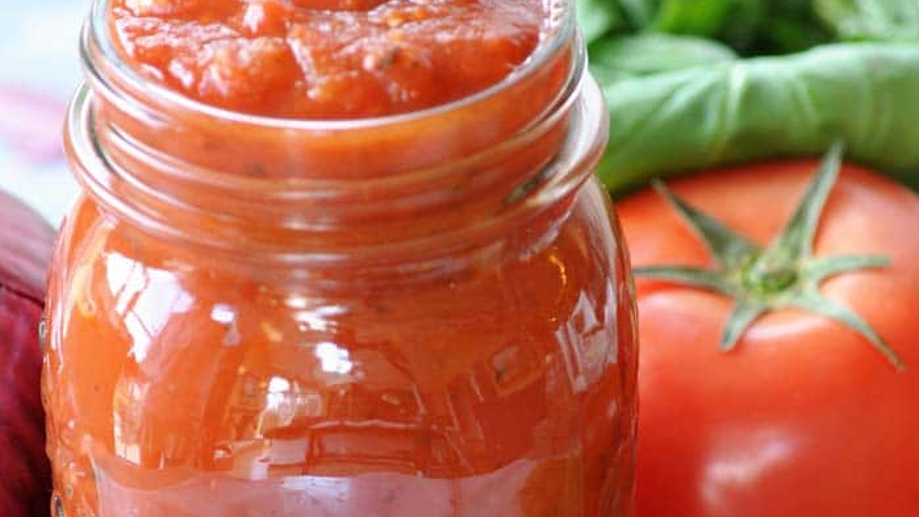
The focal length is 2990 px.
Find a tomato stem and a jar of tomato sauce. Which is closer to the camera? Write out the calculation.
Tomato stem: pixel (772, 263), depth ≈ 48.0 cm
Jar of tomato sauce: pixel (338, 417), depth ≈ 38.1 cm
Depths: 38.1 < 48.0
Answer: jar of tomato sauce
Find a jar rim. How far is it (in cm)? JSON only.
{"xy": [308, 125], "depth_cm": 36.8}
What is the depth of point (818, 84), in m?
0.495
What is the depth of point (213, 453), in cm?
38.6
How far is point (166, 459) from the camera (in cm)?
39.0
